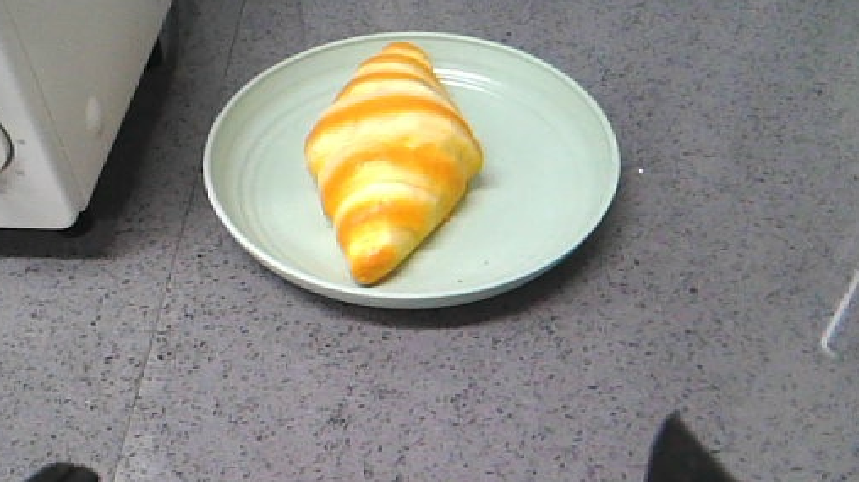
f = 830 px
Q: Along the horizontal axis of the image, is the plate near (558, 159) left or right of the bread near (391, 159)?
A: right
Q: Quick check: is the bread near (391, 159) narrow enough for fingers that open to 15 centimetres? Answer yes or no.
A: yes
